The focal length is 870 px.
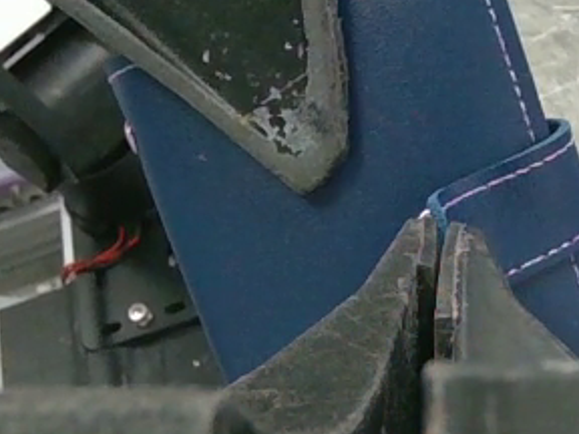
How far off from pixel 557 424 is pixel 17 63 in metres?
0.435

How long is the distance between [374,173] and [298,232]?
0.060 ft

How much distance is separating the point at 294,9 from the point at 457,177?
0.139 feet

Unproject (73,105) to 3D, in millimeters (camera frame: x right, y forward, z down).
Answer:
(-99, 442, -54)

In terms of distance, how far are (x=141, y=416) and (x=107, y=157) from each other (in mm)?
454

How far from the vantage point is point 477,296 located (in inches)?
4.19

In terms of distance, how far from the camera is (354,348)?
0.094m

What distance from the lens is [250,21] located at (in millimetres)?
158

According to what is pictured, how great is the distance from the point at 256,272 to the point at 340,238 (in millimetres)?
18

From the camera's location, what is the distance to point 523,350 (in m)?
0.089

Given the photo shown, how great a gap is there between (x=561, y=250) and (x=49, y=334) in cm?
41.7

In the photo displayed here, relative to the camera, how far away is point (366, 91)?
160 millimetres

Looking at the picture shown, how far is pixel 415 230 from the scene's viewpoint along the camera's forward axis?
0.141 meters

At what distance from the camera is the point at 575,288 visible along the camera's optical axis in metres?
0.159

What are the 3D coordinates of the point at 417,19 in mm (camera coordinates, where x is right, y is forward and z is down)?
(23, 156, -36)

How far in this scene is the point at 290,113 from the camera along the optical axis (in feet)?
0.520

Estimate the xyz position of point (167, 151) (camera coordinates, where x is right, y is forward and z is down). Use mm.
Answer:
(-22, 174, -13)

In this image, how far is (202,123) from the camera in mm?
171
